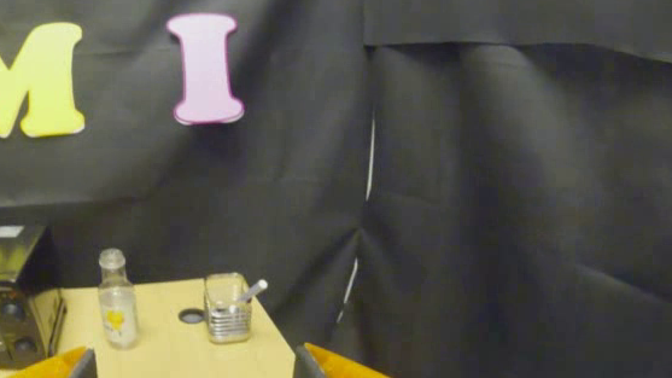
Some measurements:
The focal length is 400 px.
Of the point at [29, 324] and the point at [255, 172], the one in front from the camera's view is the point at [29, 324].
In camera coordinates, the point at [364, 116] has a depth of 1.004 m.
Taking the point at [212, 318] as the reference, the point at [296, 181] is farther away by 0.379 m.
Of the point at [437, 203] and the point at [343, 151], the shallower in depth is the point at [437, 203].
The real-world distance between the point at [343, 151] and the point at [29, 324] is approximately 0.823 m.
